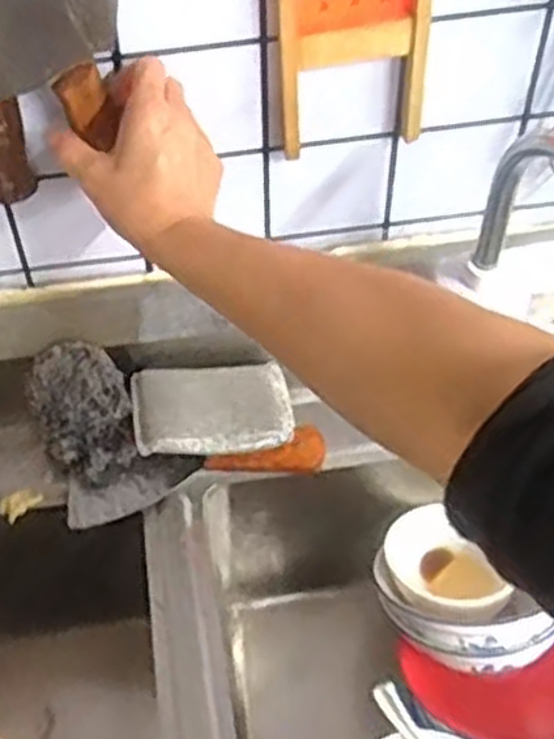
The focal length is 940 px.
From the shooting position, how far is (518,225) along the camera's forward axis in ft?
2.576

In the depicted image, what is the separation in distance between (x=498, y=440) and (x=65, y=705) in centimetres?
70.5

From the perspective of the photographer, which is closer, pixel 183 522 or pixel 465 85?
pixel 465 85

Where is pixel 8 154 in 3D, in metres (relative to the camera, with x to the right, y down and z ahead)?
(-0.189, -0.150, 0.637)

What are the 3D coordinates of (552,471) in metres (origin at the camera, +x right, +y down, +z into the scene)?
(0.098, 0.035, 0.359)

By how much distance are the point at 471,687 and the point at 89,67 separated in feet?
1.883

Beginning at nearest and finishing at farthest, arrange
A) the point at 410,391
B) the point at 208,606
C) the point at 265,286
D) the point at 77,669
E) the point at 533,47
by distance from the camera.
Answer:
the point at 410,391
the point at 265,286
the point at 533,47
the point at 208,606
the point at 77,669

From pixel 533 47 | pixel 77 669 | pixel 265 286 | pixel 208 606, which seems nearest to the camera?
pixel 265 286

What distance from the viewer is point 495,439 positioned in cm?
37.6

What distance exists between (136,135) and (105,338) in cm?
26.3

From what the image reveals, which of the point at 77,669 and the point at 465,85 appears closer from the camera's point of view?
the point at 465,85

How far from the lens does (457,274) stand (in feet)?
2.357

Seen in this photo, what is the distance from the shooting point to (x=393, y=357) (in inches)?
17.69

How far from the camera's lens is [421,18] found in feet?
2.010

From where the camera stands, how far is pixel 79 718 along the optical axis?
3.109 feet

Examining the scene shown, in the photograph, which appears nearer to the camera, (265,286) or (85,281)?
(265,286)

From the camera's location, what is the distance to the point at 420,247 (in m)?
0.803

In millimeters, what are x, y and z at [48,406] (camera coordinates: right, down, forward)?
(-183, 29, 753)

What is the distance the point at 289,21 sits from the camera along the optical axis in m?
0.604

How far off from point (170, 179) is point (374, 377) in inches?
7.69

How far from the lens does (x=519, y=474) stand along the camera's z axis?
36.5 centimetres

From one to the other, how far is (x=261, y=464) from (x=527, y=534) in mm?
419

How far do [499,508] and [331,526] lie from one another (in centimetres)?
57.0
